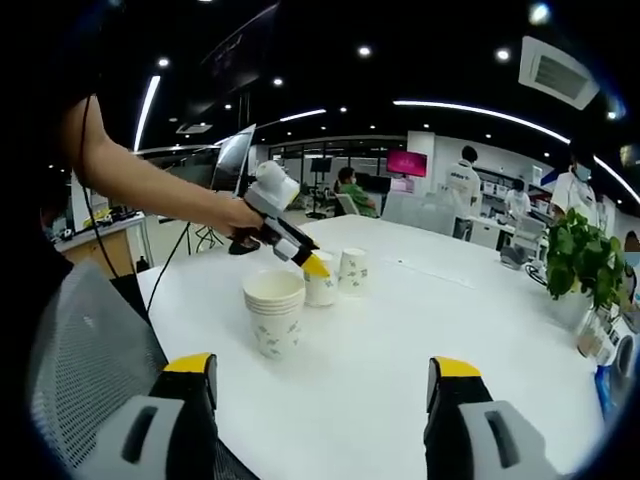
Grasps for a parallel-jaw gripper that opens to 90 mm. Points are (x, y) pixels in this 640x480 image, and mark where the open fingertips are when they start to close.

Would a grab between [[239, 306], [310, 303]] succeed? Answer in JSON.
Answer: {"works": true}

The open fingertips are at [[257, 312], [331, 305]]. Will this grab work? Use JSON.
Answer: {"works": false, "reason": "finger_hits_object"}

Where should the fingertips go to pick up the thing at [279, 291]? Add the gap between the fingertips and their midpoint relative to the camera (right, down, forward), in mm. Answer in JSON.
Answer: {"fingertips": [[239, 305], [310, 301]], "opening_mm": 90, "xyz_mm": [-57, 57, 253]}

